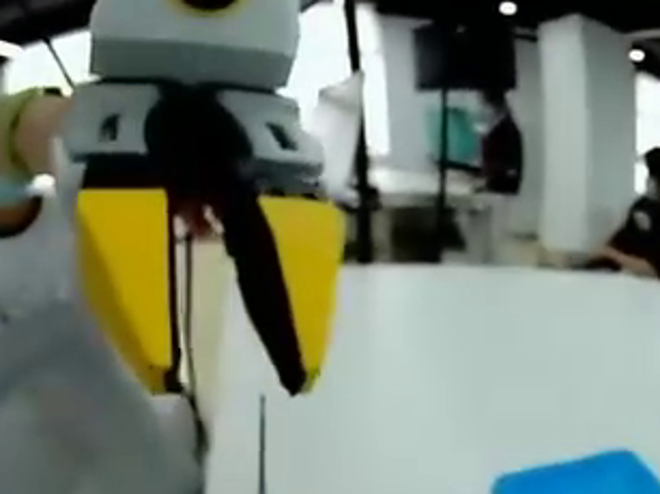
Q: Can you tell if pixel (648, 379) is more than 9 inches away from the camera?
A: yes
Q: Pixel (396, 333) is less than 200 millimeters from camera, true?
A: no
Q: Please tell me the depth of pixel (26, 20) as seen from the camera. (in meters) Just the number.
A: 3.360
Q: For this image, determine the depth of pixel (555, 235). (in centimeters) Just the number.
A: 382.7
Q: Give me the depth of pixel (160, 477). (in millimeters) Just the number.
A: 242
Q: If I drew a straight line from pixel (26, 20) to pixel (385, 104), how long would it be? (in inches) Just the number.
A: 138.7
